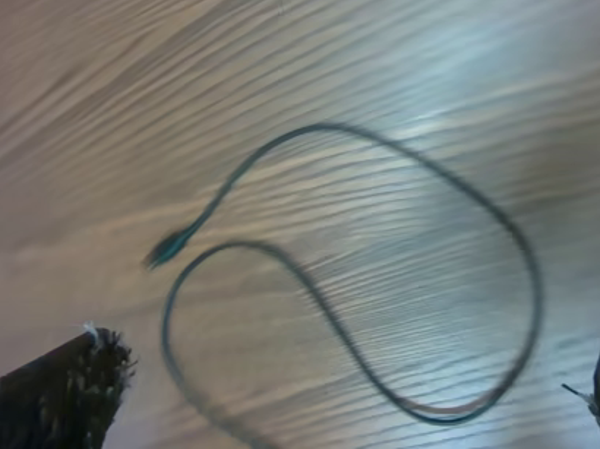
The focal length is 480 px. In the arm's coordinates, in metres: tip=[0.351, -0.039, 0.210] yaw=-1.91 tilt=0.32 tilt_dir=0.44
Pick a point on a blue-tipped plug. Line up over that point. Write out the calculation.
Blue-tipped plug: at (171, 244)
Where the gripper would land: (447, 171)
Error right in the image ≈ -0.210 m
Error up in the image ≈ -0.069 m
Image right, in the arm's axes = (cos(yaw), sin(yaw)) = (cos(-1.91), sin(-1.91)) = (-0.333, -0.943)
Image up, in the arm's axes = (-sin(yaw), cos(yaw)) = (0.943, -0.333)
Move = error right * image right + error up * image up = -0.210 * (-0.333, -0.943) + (-0.069) * (0.943, -0.333) = (0.005, 0.221) m
Target = tip + move = (0.351, -0.039) + (0.005, 0.221) = (0.356, 0.182) m
Distance to move = sqrt(0.005^2 + 0.221^2) = 0.221 m
Lined up to begin with (within 0.02 m)? 0.221 >= 0.02, so no
